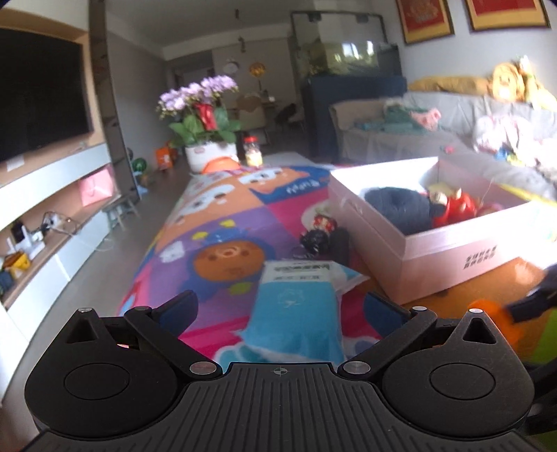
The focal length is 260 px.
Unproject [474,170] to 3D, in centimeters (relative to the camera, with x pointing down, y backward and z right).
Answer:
(-22.0, -75.1, 72.9)

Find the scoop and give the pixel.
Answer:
[494, 320]

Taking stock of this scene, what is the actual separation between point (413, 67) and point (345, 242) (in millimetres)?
2432

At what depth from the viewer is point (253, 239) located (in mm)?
340

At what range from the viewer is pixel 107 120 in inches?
81.07

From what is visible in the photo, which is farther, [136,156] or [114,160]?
[136,156]

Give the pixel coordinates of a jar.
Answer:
[253, 151]

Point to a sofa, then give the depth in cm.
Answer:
[447, 107], 138.9 cm

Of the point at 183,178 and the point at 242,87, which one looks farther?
the point at 242,87

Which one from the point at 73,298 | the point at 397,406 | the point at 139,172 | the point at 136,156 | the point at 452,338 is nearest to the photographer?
the point at 397,406

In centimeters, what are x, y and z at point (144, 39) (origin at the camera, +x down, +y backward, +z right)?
(-336.6, -321.3, -237.9)

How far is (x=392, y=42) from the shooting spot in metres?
1.95

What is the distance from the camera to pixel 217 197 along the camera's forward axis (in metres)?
0.47

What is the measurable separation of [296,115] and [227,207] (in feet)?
12.44

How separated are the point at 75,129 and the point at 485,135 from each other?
109.55 inches

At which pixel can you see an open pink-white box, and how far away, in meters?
(449, 243), 0.180 meters

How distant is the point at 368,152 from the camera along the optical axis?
5.144ft

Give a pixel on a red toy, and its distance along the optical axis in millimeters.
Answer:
(453,205), 264 millimeters

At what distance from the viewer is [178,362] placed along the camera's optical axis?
6.2 centimetres

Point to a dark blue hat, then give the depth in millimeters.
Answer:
(400, 205), 247 millimeters

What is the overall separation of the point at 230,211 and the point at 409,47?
248.0 centimetres

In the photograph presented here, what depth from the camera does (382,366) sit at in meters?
0.06

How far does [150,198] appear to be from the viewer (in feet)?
8.30
